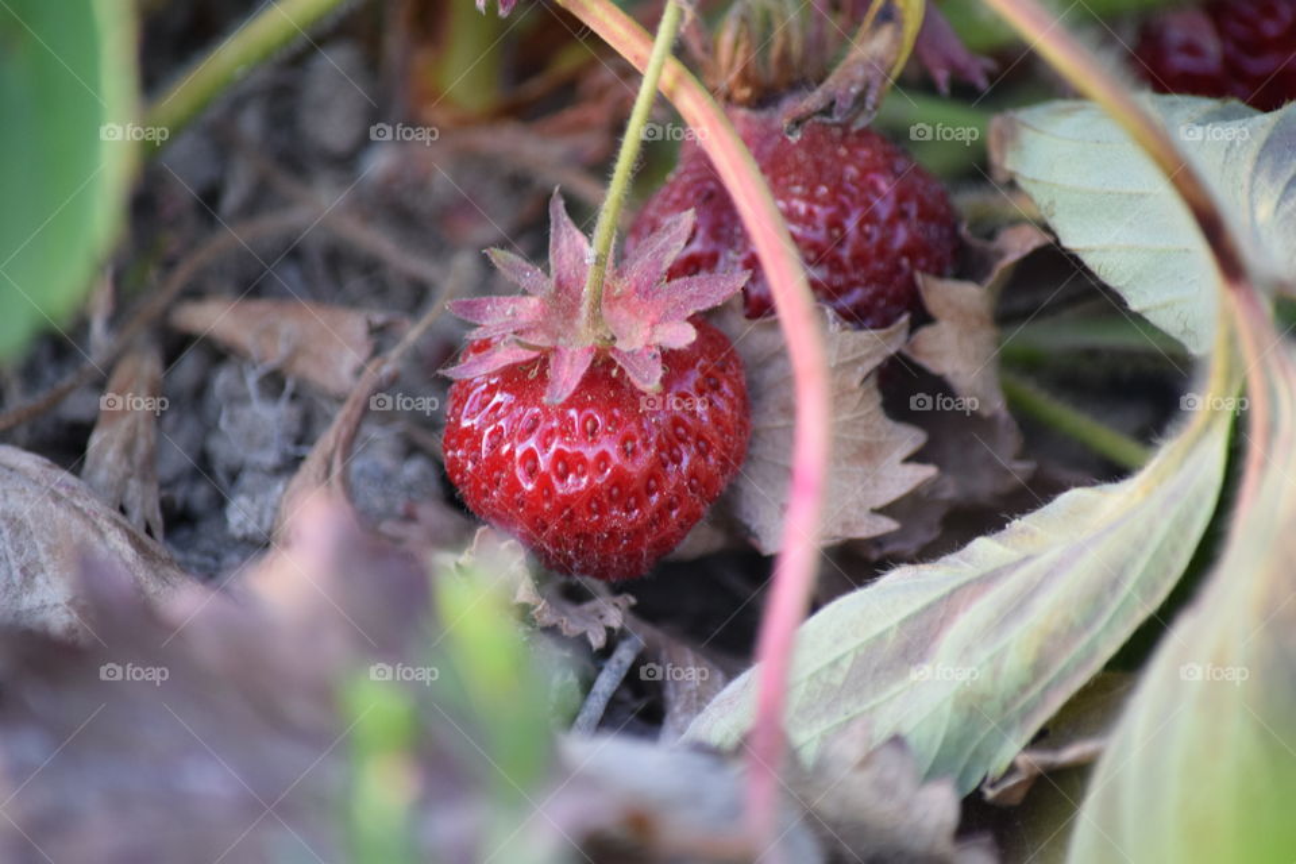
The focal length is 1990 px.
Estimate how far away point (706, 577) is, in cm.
18.0
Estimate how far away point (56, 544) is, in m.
0.158
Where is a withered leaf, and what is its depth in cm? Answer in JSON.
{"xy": [851, 434], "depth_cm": 16.7}
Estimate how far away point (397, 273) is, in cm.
20.6
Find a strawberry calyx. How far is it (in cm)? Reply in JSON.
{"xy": [617, 320], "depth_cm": 15.6}
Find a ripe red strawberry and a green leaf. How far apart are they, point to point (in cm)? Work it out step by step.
Ripe red strawberry: pixel (597, 405), depth: about 15.7 cm
Green leaf: pixel (995, 618), depth: about 14.6 cm
Difference in the image plane: about 3.4 cm
Depth difference = 15.7 - 14.6 = 1.1 cm
Straight-line distance = sqrt(difference in the image plane^2 + depth difference^2) = sqrt(3.4^2 + 1.1^2) = 3.6 cm
